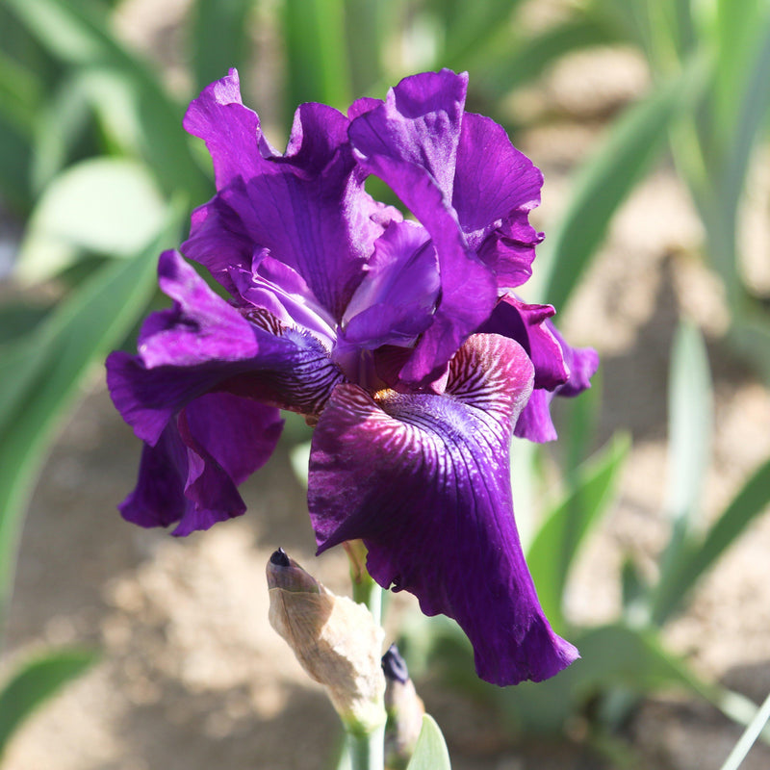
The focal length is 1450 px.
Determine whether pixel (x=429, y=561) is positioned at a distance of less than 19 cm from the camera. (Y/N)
N
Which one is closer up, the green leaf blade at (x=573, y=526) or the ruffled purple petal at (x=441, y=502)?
the ruffled purple petal
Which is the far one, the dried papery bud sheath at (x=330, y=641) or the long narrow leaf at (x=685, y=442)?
the long narrow leaf
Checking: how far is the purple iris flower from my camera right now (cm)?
about 32.5 cm
